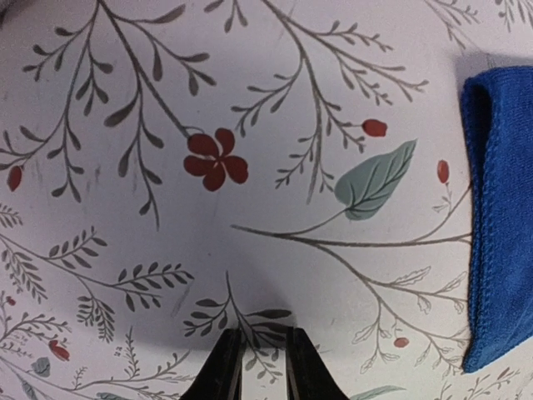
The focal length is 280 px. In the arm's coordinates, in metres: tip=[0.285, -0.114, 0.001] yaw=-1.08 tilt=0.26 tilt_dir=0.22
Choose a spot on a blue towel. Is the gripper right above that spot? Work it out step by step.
Blue towel: at (496, 99)
Spot straight below the gripper: (264, 338)
Error right in the picture ≈ 0.075 m
Error up in the picture ≈ 0.087 m
Picture right, in the arm's axes = (cos(yaw), sin(yaw)) = (cos(-1.08), sin(-1.08)) = (0.471, -0.882)
Picture up, in the arm's axes = (-sin(yaw), cos(yaw)) = (0.882, 0.471)
Move = error right × picture right + error up × picture up = 0.075 × (0.471, -0.882) + 0.087 × (0.882, 0.471) = (0.112, -0.025) m
Goal = tip + move = (0.285, -0.114) + (0.112, -0.025) = (0.397, -0.139) m
Length of the move = √(0.112² + (-0.025)²) = 0.115 m
Lined up (within 0.02 m)? 0.115 ≥ 0.02, so no
